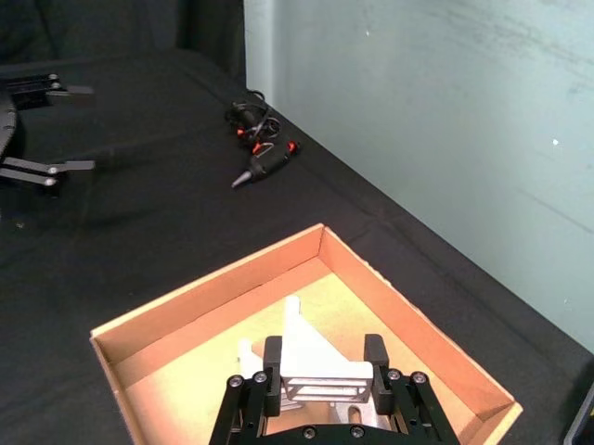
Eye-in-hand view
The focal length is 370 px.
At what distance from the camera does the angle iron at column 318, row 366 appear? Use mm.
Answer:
It's about 142 millimeters away.
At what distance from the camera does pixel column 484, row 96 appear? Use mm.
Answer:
It's about 568 millimeters away.
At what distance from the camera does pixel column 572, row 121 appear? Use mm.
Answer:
It's about 485 millimeters away.
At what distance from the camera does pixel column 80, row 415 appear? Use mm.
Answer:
It's about 234 millimeters away.
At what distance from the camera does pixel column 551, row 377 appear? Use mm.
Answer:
It's about 291 millimeters away.
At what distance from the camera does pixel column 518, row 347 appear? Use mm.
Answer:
It's about 308 millimeters away.
